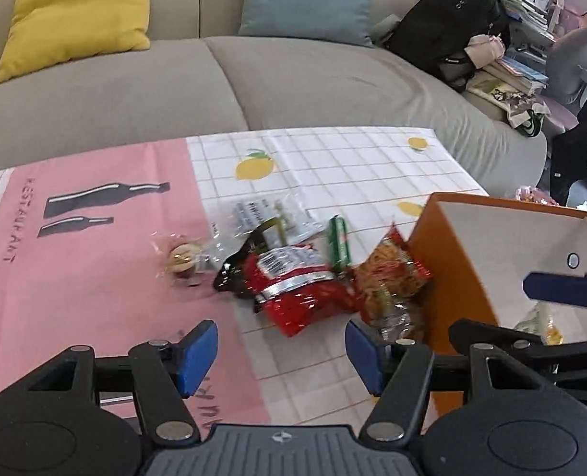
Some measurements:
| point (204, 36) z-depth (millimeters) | 1026 |
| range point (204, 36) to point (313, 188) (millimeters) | 865 |
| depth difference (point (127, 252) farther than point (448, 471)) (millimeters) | 316 |
